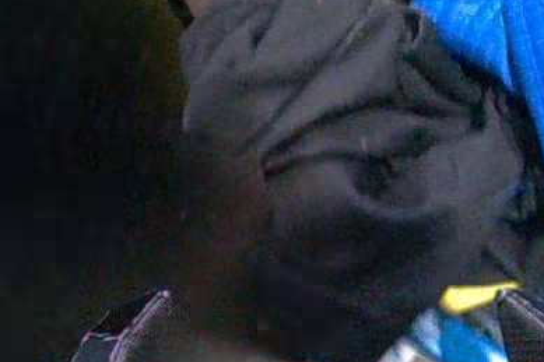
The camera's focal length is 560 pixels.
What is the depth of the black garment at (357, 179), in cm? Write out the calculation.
Real size ≈ 12.5 cm
Edge pixels: (200, 17), (456, 281)
Size in pixels = √((456 − 200)² + (281 − 17)²) = 368 px
Distance from the camera = focal length × real size ÷ size in pixels = 560 × 12.5 ÷ 368 = 19.0 cm
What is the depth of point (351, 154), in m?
0.17
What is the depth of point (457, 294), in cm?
20.6
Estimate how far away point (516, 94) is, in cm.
16.5
